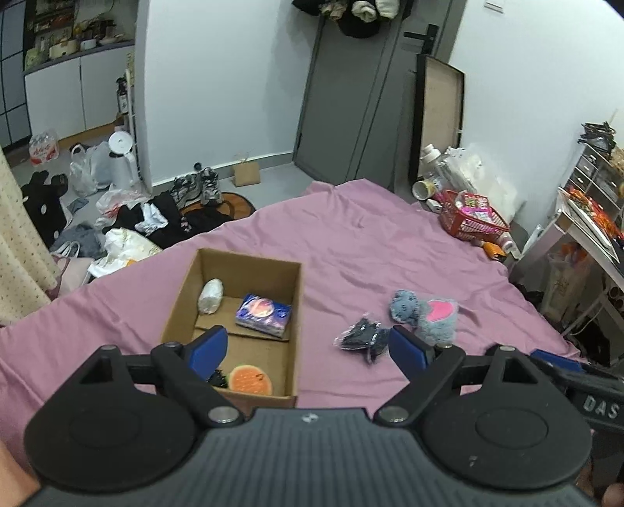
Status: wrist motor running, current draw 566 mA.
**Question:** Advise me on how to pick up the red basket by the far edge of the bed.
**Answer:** Grip it firmly by the rim and keep it level so the things inside don't spill out.

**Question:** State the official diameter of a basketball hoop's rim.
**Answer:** A standard basketball rim is 18 inches, or about 46 cm, in diameter.

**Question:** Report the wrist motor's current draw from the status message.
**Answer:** The wrist motor is drawing 566 mA.

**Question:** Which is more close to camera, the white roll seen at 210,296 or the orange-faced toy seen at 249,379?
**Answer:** The orange-faced toy.

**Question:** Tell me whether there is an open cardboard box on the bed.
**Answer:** Yes, an open cardboard box is sitting on the bed.

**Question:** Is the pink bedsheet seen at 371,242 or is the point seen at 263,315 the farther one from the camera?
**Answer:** The pink bedsheet.

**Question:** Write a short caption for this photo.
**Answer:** Robot gripper over a cluttered bedroom

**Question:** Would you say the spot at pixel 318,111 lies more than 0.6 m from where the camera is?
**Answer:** Yep.

